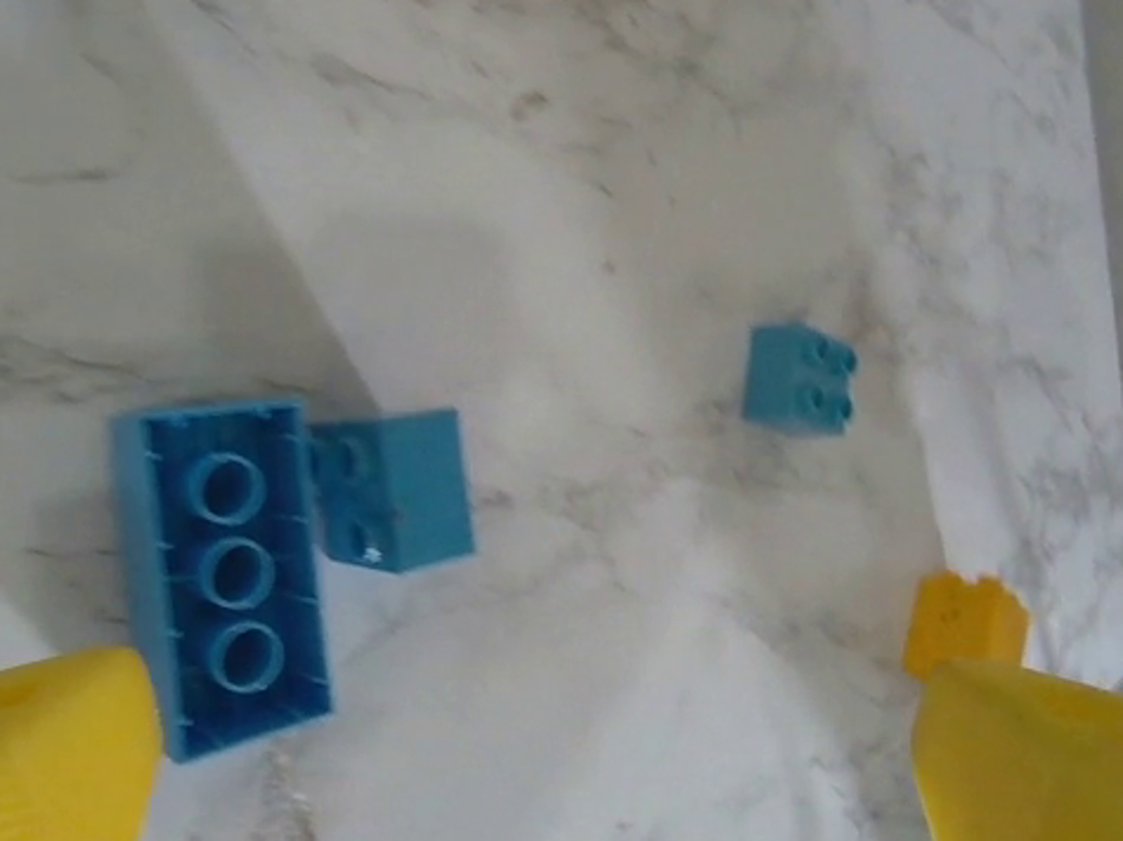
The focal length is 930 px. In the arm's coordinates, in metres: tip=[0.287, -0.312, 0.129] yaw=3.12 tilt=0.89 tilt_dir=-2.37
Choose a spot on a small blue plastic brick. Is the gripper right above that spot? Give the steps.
Small blue plastic brick: at (211, 478)
Where the gripper would land: (189, 602)
Gap right in the image ≈ 0.004 m
Gap up in the image ≈ 0.023 m
Image right, in the arm's axes = (cos(yaw), sin(yaw)) = (cos(3.12), sin(3.12)) = (-1.000, 0.022)
Image up, in the arm's axes = (-sin(yaw), cos(yaw)) = (-0.022, -1.000)
Move = gap right * image right + gap up * image up = 0.004 * (-1.000, 0.022) + 0.023 * (-0.022, -1.000) = (-0.005, -0.023) m
New position = tip + move = (0.287, -0.312) + (-0.005, -0.023) = (0.282, -0.335) m
Length of the move = sqrt((-0.005)^2 + (-0.023)^2) = 0.024 m
Lined up (within 0.02 m)? 0.024 >= 0.02, so no
